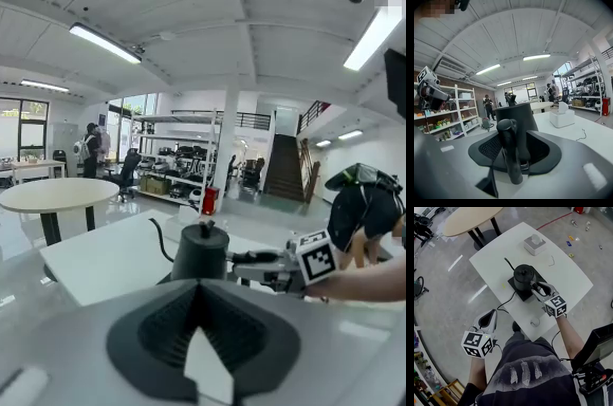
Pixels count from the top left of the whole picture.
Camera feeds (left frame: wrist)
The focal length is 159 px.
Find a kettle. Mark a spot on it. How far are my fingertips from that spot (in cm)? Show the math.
Where the fingertips would meet: pixel (205, 273), depth ≈ 11.0 cm
Kettle: pixel (201, 253), depth ≈ 28.6 cm
Forward = object depth - fingertip depth = 28.6 - 11.0 = 17.6 cm
Right of the fingertips ≈ 0.5 cm
Down from the fingertips ≈ 4.4 cm
Total distance = √(forward² + right² + down²) = √(17.6² + 0.5² + 4.4²) = 18.1 cm
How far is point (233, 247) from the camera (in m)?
0.619
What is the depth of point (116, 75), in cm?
295.0
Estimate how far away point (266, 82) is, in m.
2.444
